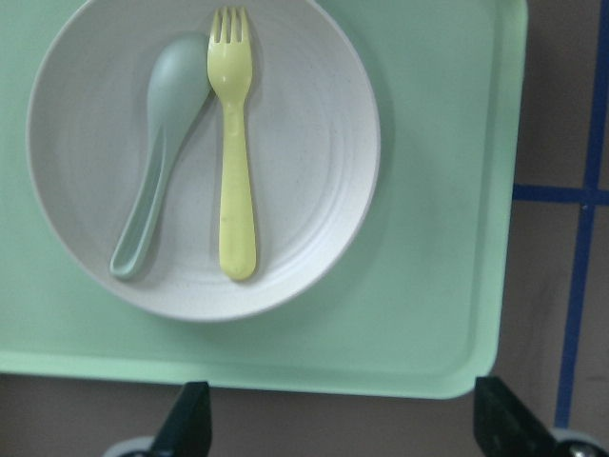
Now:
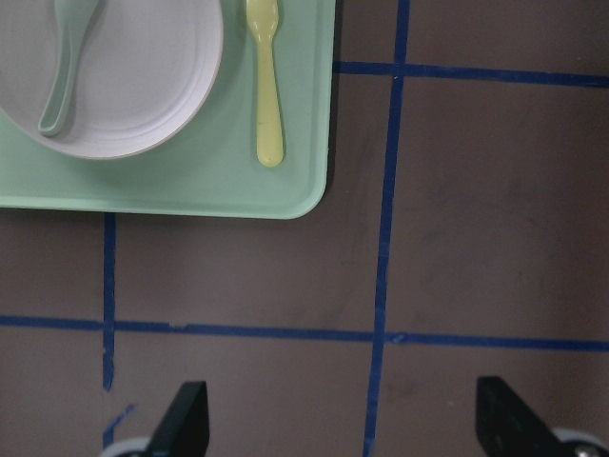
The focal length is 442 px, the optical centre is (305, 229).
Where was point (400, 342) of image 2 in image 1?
out of view
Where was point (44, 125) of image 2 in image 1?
[118, 264]
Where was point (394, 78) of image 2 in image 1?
[582, 208]
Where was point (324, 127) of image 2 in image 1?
[496, 274]
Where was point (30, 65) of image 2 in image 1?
[104, 180]
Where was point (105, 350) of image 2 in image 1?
out of view
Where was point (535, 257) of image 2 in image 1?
out of view
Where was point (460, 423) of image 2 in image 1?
out of view
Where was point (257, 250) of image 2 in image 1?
[392, 429]
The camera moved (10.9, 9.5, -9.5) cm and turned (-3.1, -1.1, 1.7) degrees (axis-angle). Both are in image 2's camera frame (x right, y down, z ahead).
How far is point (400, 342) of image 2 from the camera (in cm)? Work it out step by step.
Same point in image 1: out of view, so can't triangulate
Estimated depth ~ 40.1 cm
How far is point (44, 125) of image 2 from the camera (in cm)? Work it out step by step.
Same point in image 1: (118, 264)
Lens distortion: small
Without the rotation = (118, 264) rotated by (3.1, 1.1, -1.7) degrees = (129, 245)
Shift in y = 245 - 125 = 120 px
Pixels from centre = 245 - 229 = 16 px
Depth = (focal length * move down - pixels from centre * move ahead) / shift = (442 * 9.5 - 16 * (-9.5)) / 120 = (4199 - (-152)) / 120 = 4351 / 120 = 36.3 cm
